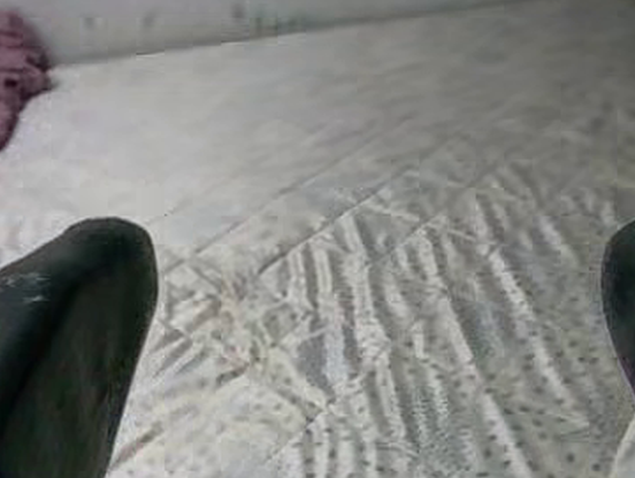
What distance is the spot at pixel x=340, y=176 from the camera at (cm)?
Its depth is about 94.9 centimetres.
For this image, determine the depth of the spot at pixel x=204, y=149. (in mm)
I'd say 1067 millimetres.
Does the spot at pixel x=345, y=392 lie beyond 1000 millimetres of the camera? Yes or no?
no
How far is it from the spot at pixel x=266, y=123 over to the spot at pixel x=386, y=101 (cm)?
Roughly 19.2 centimetres.
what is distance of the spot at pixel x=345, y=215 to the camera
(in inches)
Depth: 34.2 inches.
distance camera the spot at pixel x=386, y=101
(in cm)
I'd say 112.7 centimetres.
